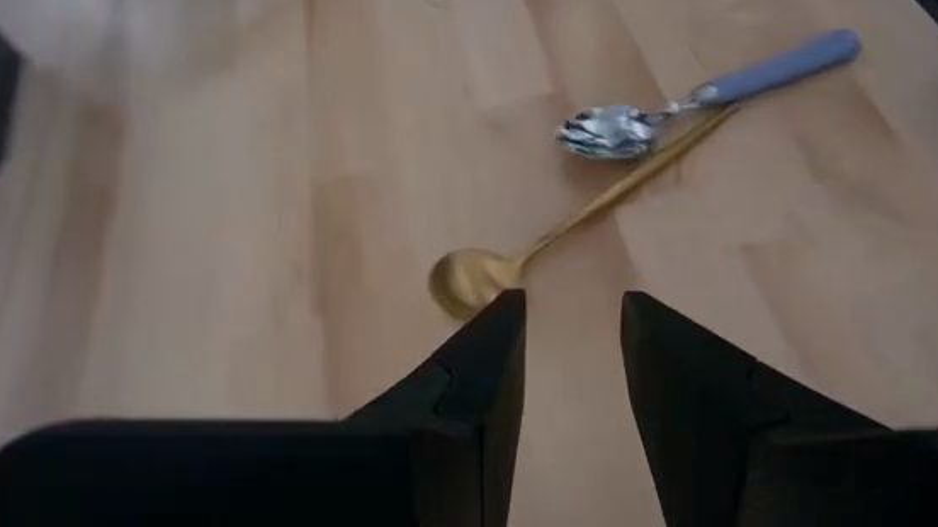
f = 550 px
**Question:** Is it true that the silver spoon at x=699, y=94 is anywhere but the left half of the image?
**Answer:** yes

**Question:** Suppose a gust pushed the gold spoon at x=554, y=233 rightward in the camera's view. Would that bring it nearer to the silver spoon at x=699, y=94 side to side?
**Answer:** yes

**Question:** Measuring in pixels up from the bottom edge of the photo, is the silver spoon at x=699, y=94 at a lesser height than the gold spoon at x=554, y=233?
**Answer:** no

